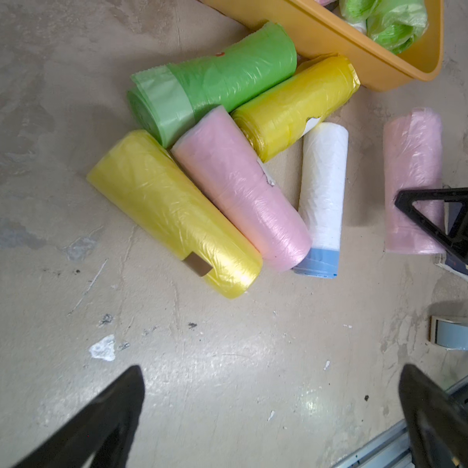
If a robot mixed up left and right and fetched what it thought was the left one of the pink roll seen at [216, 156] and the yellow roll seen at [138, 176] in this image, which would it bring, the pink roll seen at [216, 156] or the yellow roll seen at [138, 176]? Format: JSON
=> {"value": "the pink roll"}
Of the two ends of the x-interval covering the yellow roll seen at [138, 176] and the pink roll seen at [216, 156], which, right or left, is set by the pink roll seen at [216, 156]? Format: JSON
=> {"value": "right"}
